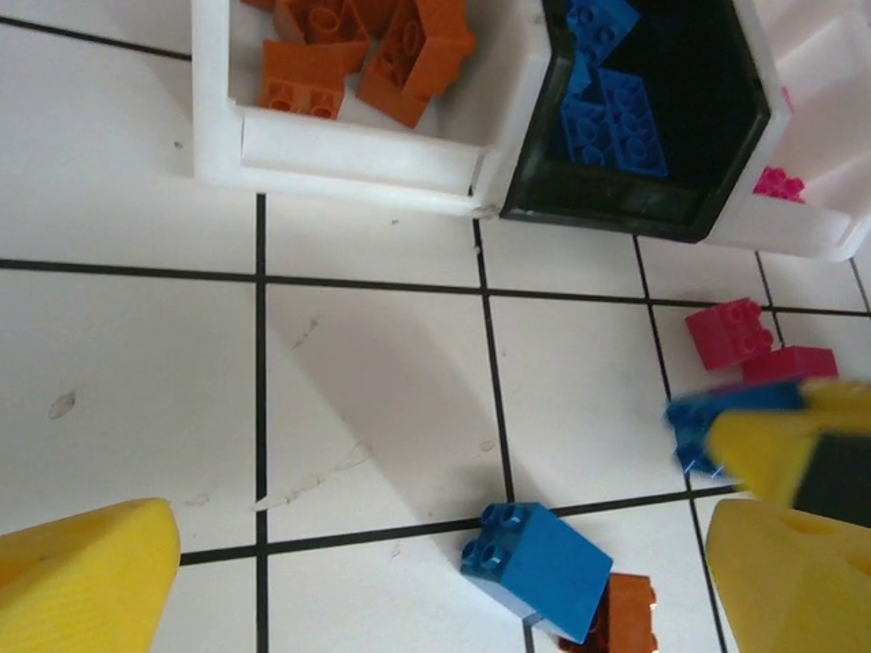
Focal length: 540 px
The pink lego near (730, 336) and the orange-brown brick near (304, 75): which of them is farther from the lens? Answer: pink lego
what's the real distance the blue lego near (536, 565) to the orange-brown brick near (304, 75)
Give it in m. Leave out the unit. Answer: 0.20
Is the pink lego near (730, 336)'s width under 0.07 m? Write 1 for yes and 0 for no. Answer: 1
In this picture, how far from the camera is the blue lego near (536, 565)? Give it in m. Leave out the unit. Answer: 0.19
